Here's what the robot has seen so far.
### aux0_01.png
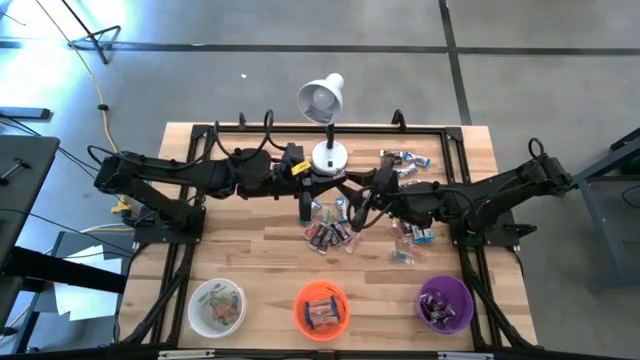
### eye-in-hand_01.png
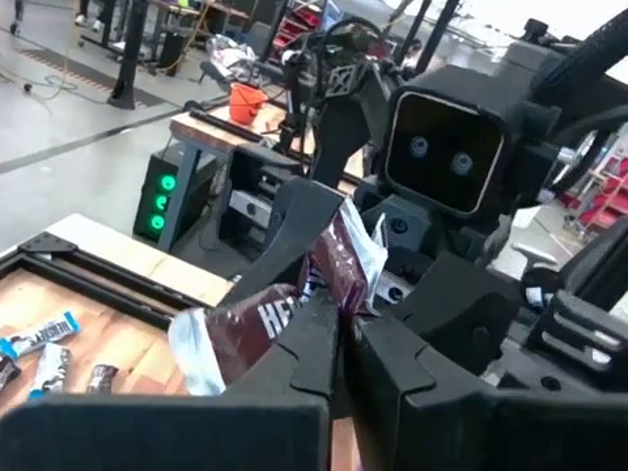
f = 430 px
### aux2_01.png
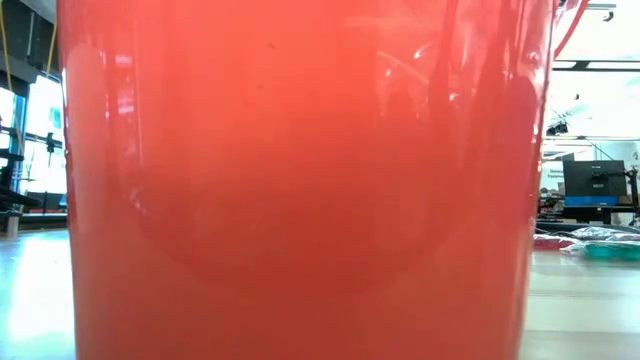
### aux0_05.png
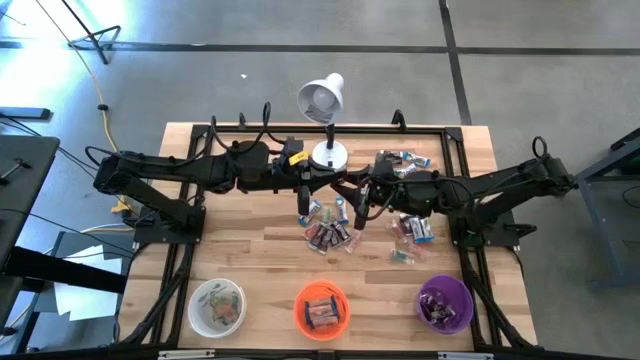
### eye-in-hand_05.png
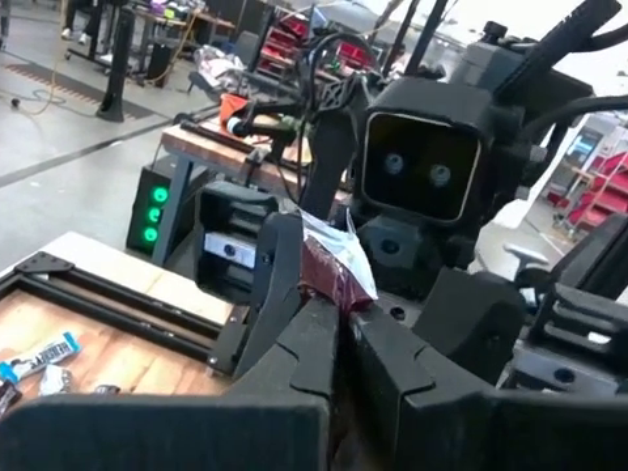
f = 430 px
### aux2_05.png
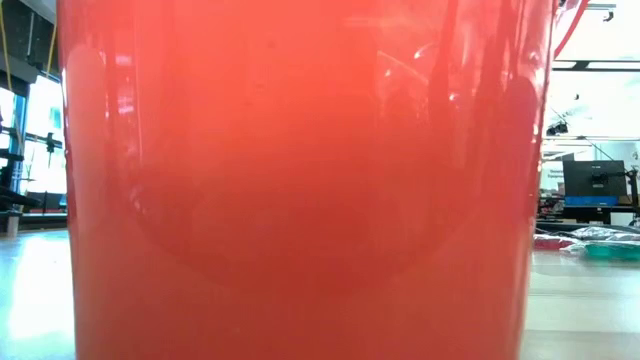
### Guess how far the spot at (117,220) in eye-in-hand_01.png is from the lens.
97.5 in.

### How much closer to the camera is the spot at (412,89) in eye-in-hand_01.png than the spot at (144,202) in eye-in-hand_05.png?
79.5 in.

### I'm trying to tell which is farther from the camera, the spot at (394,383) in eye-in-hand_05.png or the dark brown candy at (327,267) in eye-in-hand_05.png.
The dark brown candy at (327,267) in eye-in-hand_05.png.

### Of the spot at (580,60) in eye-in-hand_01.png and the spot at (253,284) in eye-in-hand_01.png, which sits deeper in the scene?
The spot at (580,60) in eye-in-hand_01.png.

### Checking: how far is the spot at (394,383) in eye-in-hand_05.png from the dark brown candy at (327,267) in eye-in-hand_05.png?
1.7 in.

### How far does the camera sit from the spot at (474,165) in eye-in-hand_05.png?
6.5 in.

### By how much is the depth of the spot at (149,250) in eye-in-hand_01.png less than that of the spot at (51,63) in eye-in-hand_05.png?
155.7 in.

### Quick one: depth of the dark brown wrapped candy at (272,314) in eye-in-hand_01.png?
4.4 in.

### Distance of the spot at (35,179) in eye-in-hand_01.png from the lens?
98.6 in.

